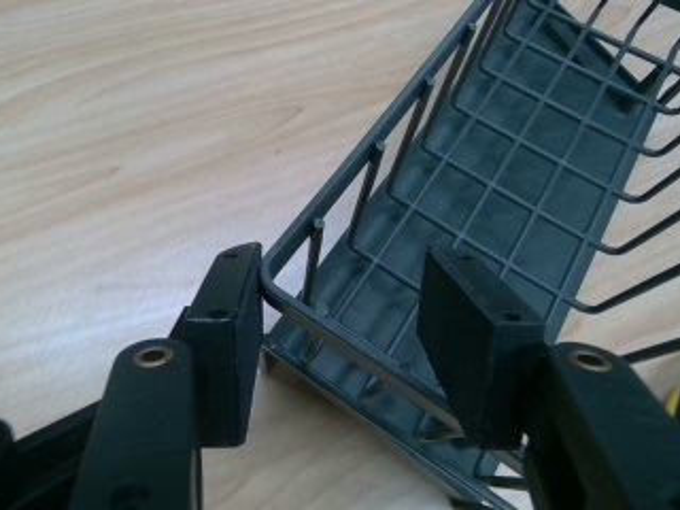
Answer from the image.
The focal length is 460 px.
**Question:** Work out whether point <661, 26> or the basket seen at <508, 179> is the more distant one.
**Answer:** point <661, 26>

